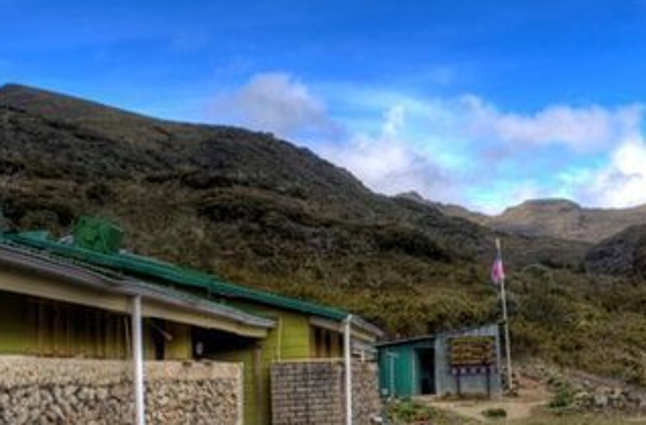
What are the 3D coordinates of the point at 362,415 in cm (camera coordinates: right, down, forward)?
(81, 399, 1905)

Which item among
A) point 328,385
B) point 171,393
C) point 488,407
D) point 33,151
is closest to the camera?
point 171,393

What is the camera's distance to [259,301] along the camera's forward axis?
19188 millimetres

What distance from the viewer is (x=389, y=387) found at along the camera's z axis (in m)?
35.0

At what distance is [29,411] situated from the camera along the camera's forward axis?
32.4 feet

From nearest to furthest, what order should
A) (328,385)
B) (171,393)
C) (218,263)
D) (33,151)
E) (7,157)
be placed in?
(171,393), (328,385), (218,263), (7,157), (33,151)

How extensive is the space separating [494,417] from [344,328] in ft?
32.3

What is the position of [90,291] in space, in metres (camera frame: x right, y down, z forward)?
(-2.51, 0.87, 11.14)

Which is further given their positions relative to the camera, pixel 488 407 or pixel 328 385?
pixel 488 407

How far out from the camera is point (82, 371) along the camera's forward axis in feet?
36.8

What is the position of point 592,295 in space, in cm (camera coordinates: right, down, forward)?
(1628, 509, 5672)

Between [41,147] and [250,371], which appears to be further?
[41,147]

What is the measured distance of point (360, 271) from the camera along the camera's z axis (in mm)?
51179

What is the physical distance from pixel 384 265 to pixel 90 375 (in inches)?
1711

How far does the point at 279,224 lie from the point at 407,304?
15.4 meters

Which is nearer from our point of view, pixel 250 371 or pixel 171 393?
pixel 171 393

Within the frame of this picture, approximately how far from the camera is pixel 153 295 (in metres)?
12.3

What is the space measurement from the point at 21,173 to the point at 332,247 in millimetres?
16777

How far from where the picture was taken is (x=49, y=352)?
38.2 feet

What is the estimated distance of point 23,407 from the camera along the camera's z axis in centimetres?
974

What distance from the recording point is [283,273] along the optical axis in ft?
154

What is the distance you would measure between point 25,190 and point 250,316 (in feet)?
104

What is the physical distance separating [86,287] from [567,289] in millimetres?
49066
